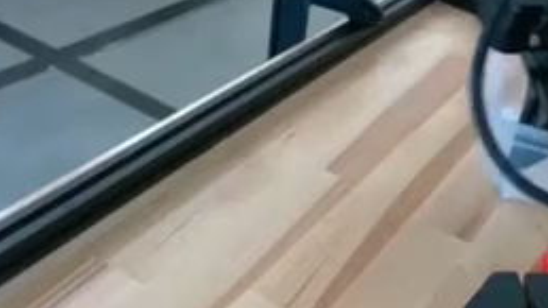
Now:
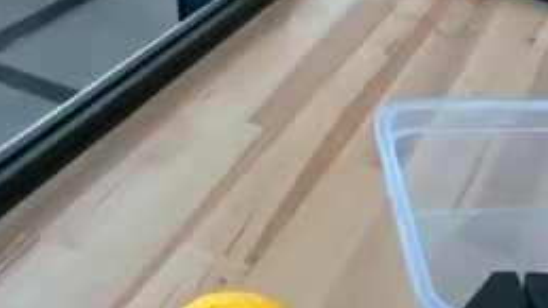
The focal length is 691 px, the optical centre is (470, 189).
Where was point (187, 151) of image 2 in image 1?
[263, 192]
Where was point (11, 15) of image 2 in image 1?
[107, 21]
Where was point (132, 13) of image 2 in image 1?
[219, 33]
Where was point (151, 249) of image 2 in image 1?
[215, 291]
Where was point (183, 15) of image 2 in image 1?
[275, 51]
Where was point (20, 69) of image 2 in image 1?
[108, 73]
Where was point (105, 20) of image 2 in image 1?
[191, 35]
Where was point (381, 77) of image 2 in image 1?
[462, 138]
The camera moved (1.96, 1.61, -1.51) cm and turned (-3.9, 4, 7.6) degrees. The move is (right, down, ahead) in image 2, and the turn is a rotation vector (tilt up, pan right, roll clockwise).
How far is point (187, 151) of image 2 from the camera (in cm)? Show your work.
In image 1: (263, 192)
Lens distortion: small
With the camera's turn undone = (263, 192) rotated by (3.9, -4, -7.6) degrees = (208, 176)
Shift in y = 176 - 151 = 25 px
Pixels from centre = 176 - 189 = -13 px
Depth = (focal length * move down - pixels from centre * move ahead) / shift = (691 * 1.61 - (-13) * (-1.51)) / 25 = (1112.51 - 19.63) / 25 = 1092.88 / 25 = 43.7 cm
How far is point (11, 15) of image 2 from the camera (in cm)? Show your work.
In image 1: (107, 21)
Lens distortion: too large to triangulate
Estimated depth ~ 225.4 cm
